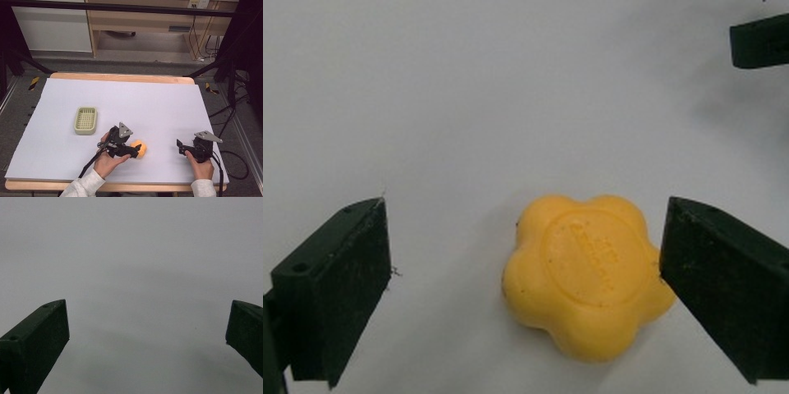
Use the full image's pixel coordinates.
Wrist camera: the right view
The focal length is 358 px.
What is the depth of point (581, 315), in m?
0.12
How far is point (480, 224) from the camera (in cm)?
17.2
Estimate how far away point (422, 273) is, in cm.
15.8
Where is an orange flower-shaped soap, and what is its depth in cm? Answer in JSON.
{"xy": [587, 274], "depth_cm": 12.4}
